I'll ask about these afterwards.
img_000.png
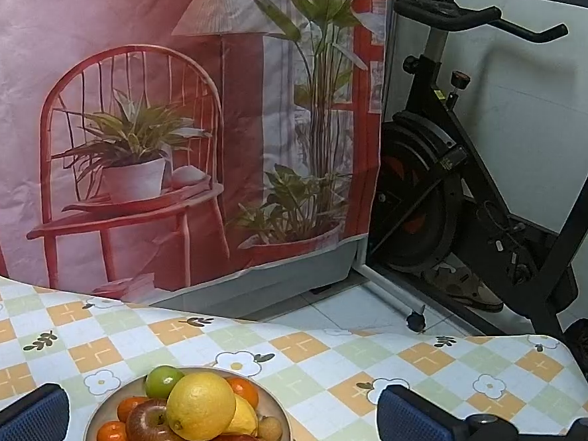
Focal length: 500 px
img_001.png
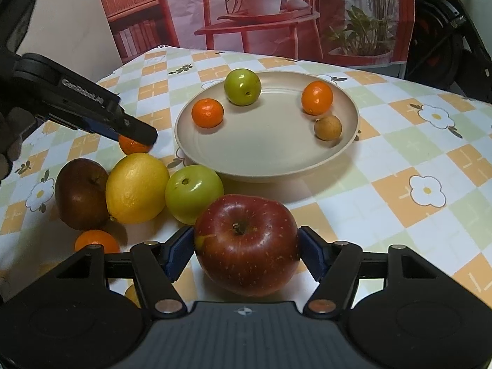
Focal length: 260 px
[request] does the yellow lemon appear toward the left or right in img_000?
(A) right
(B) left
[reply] (B) left
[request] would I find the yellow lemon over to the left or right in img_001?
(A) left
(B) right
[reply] (A) left
